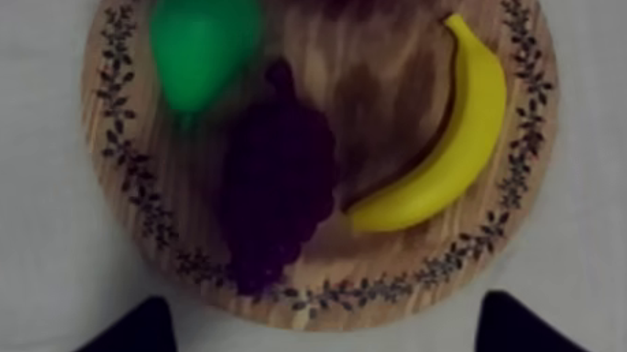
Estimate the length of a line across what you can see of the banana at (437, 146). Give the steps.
True span ≈ 12.4 cm
Opposite edges: (394, 230), (488, 49)
Span in pixels = sqrt((488 - 394)^2 + (230 - 49)^2) = 204 px
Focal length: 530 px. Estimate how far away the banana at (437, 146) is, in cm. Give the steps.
Depth = focal length * true span / span in pixels = 530 * 12.4 / 204 = 32.2 cm
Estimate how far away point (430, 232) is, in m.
0.33
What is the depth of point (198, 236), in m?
0.30
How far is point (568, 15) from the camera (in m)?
0.34
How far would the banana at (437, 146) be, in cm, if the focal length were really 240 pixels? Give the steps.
Depth = focal length * true span / span in pixels = 240 * 12.4 / 204 = 14.6 cm
